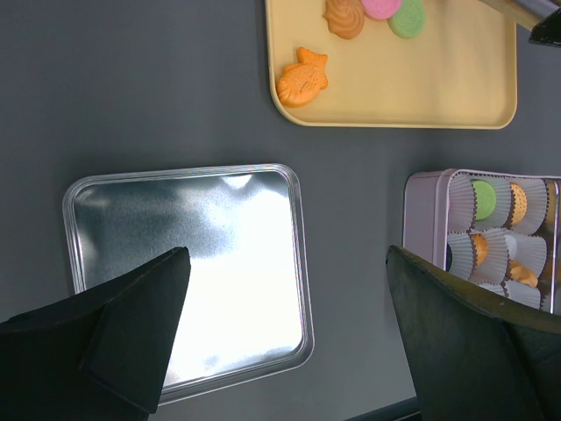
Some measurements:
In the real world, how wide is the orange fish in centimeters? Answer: 3.8
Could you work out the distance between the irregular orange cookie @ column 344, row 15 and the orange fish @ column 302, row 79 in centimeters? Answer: 7.9
